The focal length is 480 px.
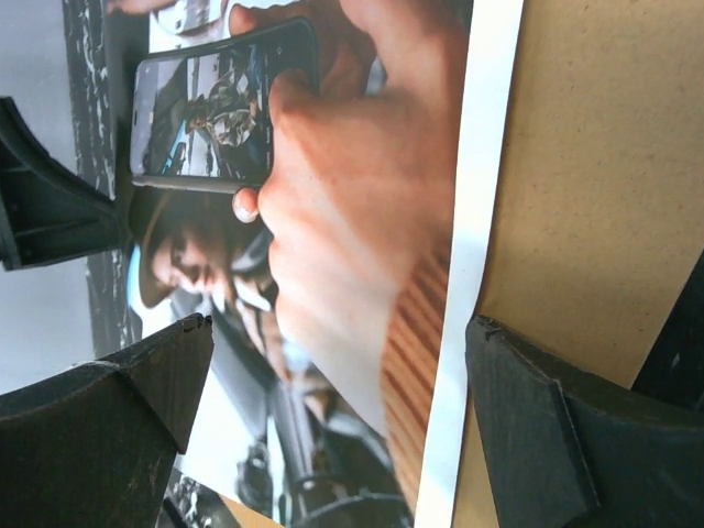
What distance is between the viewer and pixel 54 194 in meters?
0.30

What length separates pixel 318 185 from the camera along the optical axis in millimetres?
195

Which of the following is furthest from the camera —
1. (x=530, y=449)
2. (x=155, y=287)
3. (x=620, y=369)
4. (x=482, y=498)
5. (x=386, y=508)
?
(x=155, y=287)

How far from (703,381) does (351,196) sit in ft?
0.40

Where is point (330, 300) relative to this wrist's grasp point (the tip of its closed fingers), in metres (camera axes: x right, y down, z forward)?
(-0.004, -0.004, 0.053)

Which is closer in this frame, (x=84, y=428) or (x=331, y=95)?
(x=84, y=428)

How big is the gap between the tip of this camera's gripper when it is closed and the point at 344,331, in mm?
51

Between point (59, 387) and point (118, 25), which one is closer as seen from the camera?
point (59, 387)

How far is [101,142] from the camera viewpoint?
37.0 cm

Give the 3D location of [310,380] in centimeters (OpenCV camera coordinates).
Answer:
(-1.9, 5.4, 22.1)

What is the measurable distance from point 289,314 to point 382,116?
10.3cm

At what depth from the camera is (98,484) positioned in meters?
0.08

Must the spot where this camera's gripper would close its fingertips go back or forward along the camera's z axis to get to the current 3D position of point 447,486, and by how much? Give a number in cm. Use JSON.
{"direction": "forward", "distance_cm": 2.2}

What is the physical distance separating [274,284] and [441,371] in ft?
0.32

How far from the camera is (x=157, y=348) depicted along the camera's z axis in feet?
0.36

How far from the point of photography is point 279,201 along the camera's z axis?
8.51 inches

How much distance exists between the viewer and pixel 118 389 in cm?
9.1

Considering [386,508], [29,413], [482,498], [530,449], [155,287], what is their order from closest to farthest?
[29,413] < [530,449] < [482,498] < [386,508] < [155,287]

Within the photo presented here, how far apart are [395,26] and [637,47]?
0.247 feet

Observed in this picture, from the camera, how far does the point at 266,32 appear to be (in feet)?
0.67

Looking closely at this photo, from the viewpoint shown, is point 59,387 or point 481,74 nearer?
point 59,387

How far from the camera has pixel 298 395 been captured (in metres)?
0.23

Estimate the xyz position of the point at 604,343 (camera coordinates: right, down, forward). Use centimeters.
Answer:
(6.7, 2.1, 12.4)

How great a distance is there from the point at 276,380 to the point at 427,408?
0.290ft

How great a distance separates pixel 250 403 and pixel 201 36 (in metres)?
0.19

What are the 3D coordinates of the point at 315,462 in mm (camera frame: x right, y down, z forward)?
(-18, 95, 228)

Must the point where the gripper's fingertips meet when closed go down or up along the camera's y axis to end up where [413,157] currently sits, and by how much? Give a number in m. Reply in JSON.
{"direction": "up", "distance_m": 0.054}
